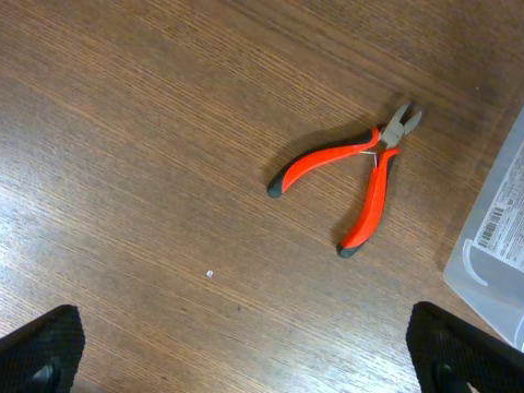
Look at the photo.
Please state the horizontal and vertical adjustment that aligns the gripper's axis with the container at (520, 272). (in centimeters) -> It's 15 cm right and 5 cm down.
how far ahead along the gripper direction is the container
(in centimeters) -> 8 cm.
